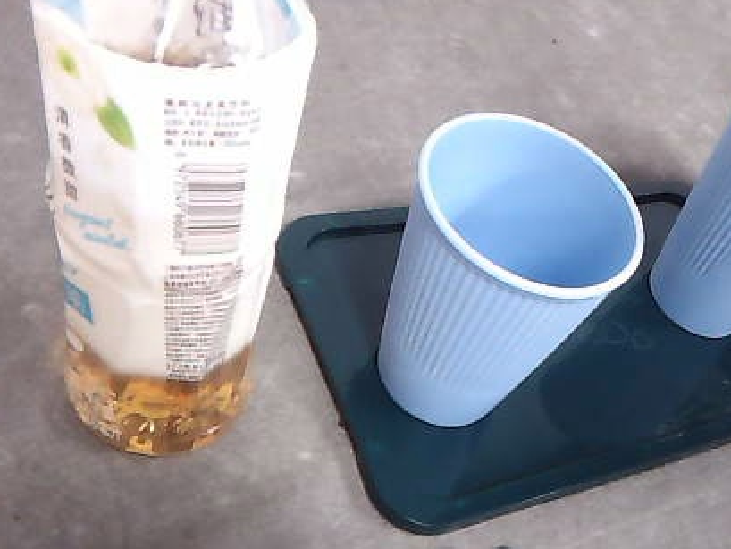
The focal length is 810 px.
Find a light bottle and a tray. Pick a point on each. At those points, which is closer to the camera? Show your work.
Light bottle: pixel (161, 185), depth ≈ 17.9 cm
Tray: pixel (699, 424), depth ≈ 39.7 cm
Depths: 17.9 < 39.7
Answer: light bottle
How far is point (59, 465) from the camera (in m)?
0.288
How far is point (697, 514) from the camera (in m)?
0.371
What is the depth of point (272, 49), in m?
0.171
